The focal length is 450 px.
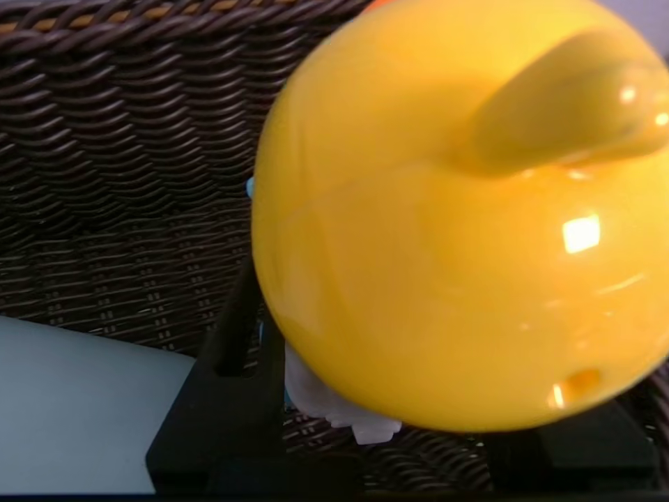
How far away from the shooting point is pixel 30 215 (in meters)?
0.19

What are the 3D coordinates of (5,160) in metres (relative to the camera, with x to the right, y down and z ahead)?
(-0.121, -0.033, 0.162)

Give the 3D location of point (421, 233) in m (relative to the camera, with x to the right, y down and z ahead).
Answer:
(0.013, -0.003, 0.067)

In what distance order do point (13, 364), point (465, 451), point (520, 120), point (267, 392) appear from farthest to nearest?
point (465, 451) > point (13, 364) > point (267, 392) > point (520, 120)

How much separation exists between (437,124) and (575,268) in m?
0.03

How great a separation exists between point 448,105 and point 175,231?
175mm

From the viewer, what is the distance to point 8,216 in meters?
0.19

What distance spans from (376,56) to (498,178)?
2.8 centimetres

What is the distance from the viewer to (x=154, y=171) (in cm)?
19.4

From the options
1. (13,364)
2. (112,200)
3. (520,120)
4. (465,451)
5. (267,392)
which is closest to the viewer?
(520,120)

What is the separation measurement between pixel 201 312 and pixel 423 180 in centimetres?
16.3

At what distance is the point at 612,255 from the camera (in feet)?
0.22

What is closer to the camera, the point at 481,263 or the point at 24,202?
the point at 481,263

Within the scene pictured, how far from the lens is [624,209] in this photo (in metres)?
0.07

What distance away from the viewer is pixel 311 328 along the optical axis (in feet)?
0.24

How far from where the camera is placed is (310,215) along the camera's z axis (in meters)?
0.07

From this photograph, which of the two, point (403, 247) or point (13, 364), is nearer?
point (403, 247)

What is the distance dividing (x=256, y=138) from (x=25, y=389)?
0.13 m

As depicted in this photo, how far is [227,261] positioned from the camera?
21.6cm

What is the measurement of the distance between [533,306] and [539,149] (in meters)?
0.02

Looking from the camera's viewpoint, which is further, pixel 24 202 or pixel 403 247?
pixel 24 202

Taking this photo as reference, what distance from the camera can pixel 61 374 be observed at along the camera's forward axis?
128 mm

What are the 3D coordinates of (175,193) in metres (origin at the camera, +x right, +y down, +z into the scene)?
(-0.075, -0.027, 0.211)
